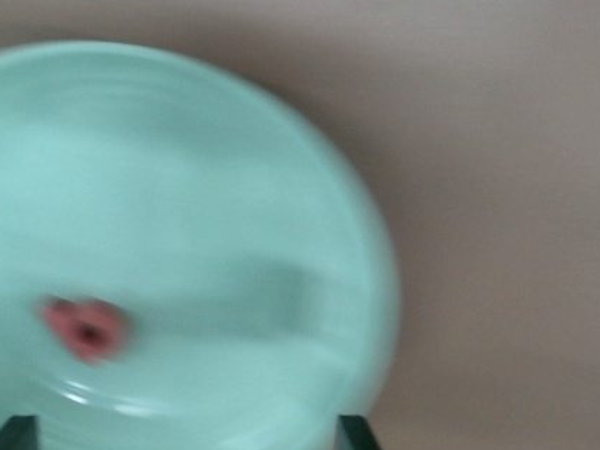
the green plate near (131, 177) along-axis offset from fingertips: 2.0 inches
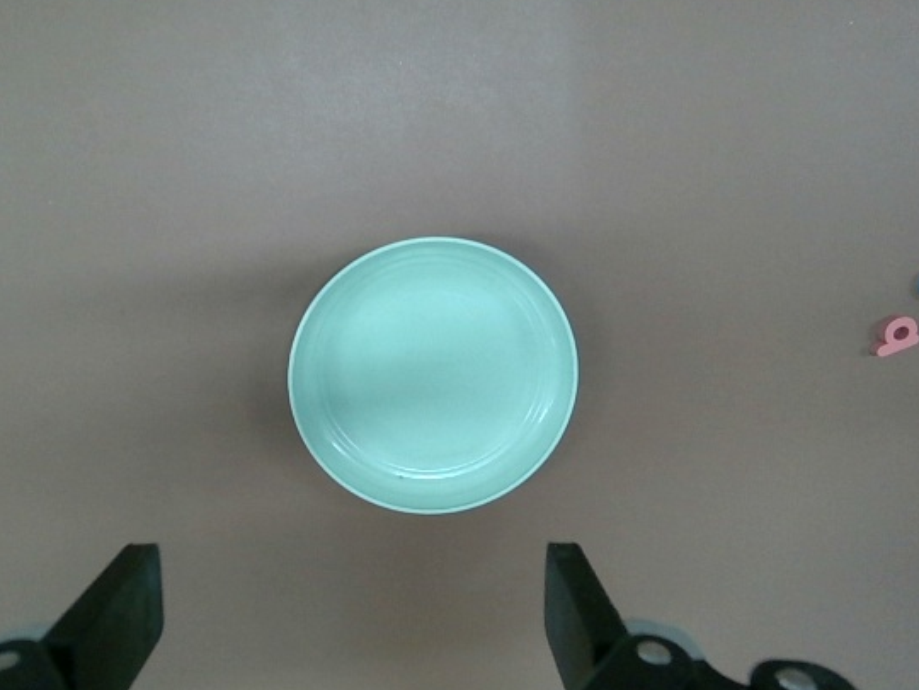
the green plate near (434, 353) along-axis offset from fingertips: 12.0 inches
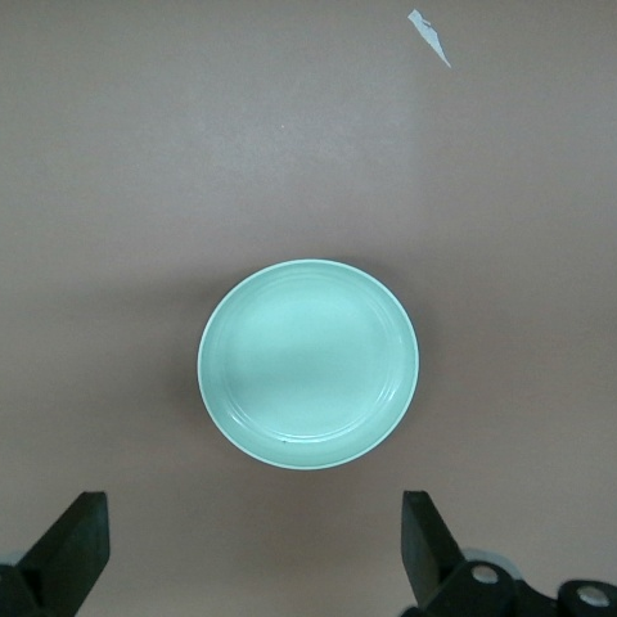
the green plate near (307, 352) along-axis offset from fingertips: 11.8 inches
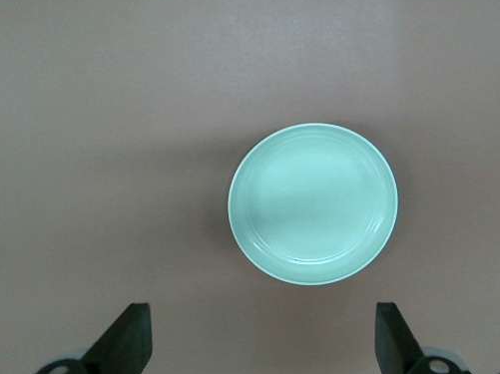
the green plate near (312, 200) along-axis offset from fingertips: 12.0 inches
